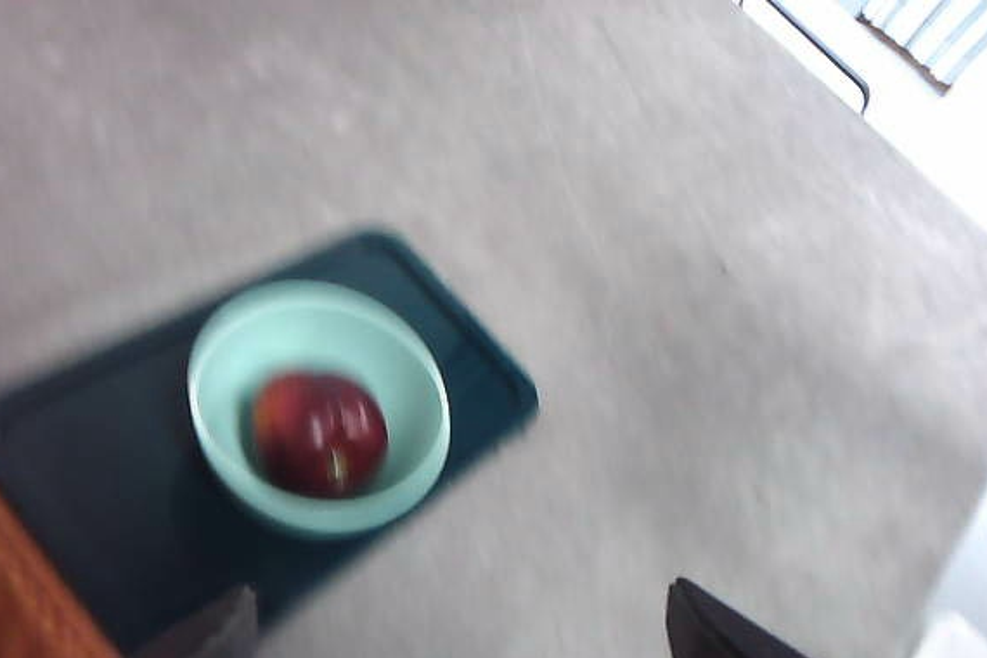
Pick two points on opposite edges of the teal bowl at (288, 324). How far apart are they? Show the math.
True span ≈ 12.3 cm
Opposite edges: (202, 445), (437, 367)
Apparent span = sqrt((437 - 202)^2 + (445 - 367)^2) = 248 px
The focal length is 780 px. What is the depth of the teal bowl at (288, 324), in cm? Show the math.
Depth = focal length * true span / apparent span = 780 * 12.3 / 248 = 38.7 cm
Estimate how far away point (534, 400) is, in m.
0.48
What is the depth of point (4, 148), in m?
0.45
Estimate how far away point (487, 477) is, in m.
0.45
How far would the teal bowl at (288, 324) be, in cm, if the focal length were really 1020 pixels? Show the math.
Depth = focal length * true span / apparent span = 1020 * 12.3 / 248 = 50.6 cm
